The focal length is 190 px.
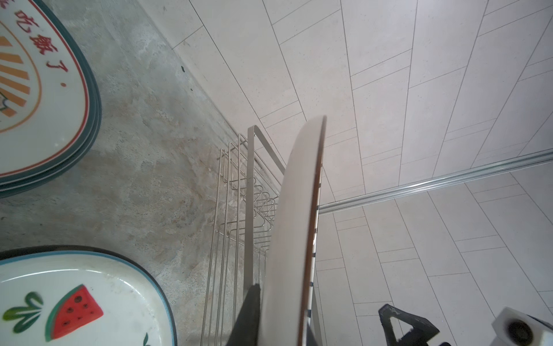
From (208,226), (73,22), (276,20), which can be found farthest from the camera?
(276,20)

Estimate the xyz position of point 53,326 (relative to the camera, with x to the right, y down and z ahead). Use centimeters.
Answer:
(-16.3, 10.1, 14.6)

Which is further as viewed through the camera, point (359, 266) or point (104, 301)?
point (359, 266)

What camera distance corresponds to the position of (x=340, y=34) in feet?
1.34

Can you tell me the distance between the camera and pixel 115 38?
0.28 meters

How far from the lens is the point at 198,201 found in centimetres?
34.8

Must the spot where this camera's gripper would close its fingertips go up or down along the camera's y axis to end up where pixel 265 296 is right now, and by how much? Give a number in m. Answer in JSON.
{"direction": "up", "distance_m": 0.020}

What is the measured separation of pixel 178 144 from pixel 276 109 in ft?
1.00

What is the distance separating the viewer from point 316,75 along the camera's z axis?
0.47 metres

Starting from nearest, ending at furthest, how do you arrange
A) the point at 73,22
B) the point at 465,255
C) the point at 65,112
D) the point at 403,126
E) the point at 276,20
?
the point at 65,112 < the point at 73,22 < the point at 276,20 < the point at 403,126 < the point at 465,255

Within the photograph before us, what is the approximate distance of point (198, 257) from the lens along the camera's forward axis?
0.31m

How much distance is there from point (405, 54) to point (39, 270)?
0.66 meters

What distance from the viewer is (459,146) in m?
0.66

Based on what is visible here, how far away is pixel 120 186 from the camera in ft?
0.76

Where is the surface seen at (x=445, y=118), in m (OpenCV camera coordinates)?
(0.529, -0.182, 0.570)

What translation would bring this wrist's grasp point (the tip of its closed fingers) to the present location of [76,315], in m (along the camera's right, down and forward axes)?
(-0.157, 0.050, 0.065)

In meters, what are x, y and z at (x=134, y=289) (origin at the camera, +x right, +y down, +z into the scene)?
(-0.136, 0.100, 0.198)

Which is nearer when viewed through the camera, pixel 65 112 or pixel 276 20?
pixel 65 112

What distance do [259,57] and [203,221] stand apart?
35.9cm

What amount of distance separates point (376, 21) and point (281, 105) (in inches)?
10.03

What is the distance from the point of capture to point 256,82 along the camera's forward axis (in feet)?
1.59

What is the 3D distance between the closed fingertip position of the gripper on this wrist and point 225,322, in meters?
0.30

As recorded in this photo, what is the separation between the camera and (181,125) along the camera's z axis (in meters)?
0.35

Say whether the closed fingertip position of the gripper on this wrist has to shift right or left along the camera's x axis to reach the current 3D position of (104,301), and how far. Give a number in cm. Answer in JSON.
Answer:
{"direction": "left", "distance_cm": 14.8}

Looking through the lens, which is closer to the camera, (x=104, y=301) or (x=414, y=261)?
(x=104, y=301)

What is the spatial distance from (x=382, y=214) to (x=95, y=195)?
3.082 feet

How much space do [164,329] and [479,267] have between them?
927 mm
